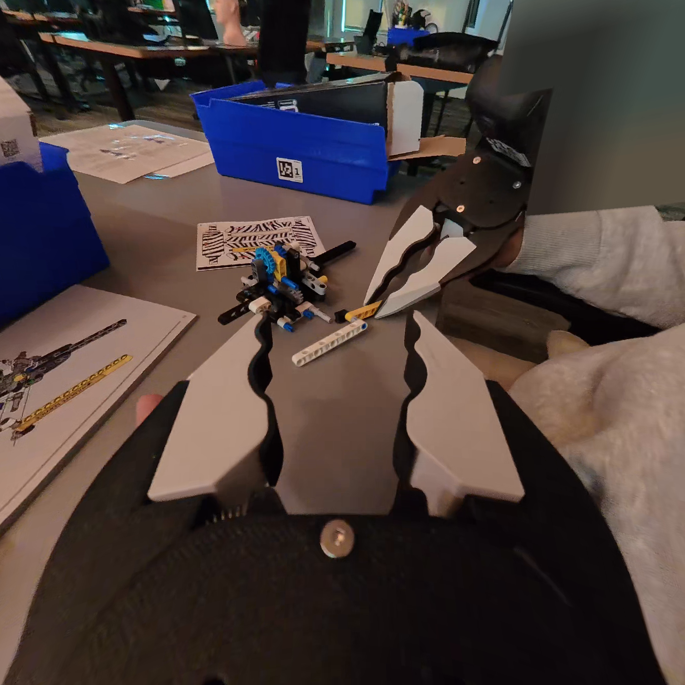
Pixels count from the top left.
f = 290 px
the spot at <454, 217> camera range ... 248 mm
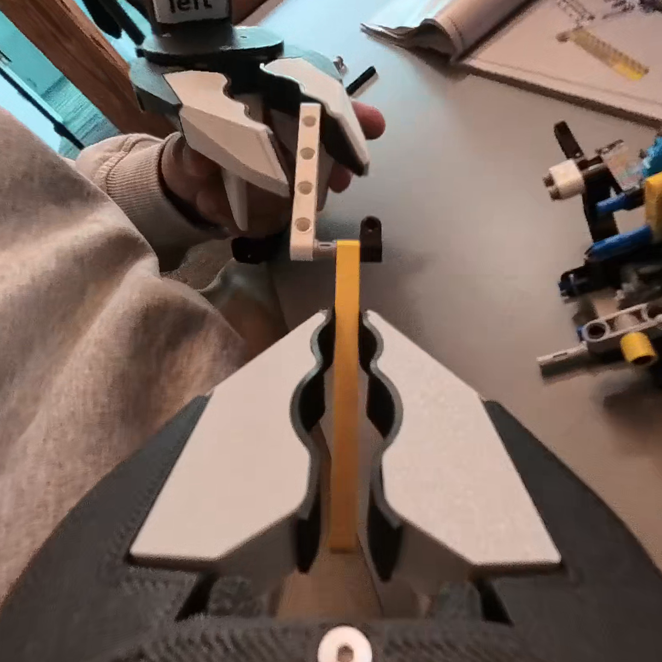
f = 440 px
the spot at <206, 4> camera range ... 248 mm
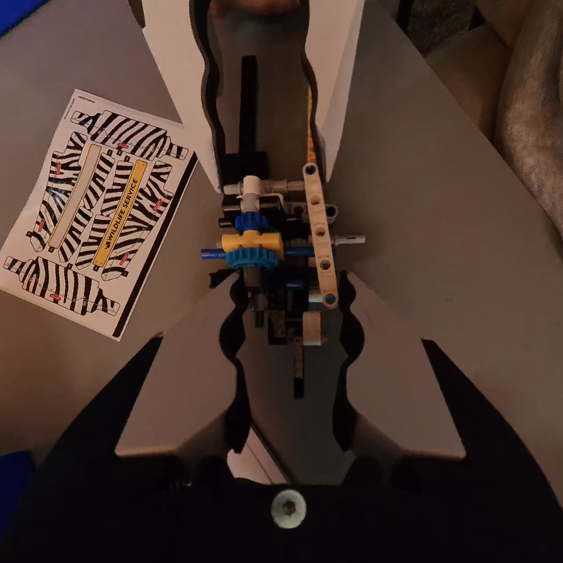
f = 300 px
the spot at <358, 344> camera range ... 94 mm
